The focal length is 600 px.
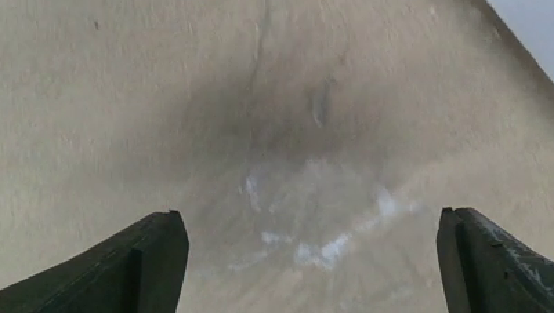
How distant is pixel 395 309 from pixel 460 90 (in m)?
0.076

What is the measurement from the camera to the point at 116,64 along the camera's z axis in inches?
6.06

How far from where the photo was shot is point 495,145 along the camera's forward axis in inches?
6.40

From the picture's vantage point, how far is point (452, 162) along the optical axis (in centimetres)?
16.5

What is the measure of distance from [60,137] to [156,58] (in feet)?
0.114

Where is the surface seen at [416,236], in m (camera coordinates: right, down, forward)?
(0.042, 0.024, 0.177)

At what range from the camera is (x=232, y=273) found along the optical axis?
18.3 cm

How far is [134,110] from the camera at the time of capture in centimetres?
16.0

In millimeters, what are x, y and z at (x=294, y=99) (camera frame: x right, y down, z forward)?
(5, -15, 157)

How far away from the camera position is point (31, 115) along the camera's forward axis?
6.34 inches

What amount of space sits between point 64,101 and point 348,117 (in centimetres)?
7.4

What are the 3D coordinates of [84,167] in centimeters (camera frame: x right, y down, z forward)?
(-5.1, 0.3, 16.8)

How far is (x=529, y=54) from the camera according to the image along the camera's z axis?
150 mm

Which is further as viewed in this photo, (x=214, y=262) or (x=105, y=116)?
(x=214, y=262)

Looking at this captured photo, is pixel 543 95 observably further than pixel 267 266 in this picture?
No

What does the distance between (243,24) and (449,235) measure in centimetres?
7.5

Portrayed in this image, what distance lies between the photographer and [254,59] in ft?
0.501

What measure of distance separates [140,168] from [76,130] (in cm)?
1.9

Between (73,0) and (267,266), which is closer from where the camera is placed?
(73,0)

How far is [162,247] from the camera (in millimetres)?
134

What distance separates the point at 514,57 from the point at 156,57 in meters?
0.093
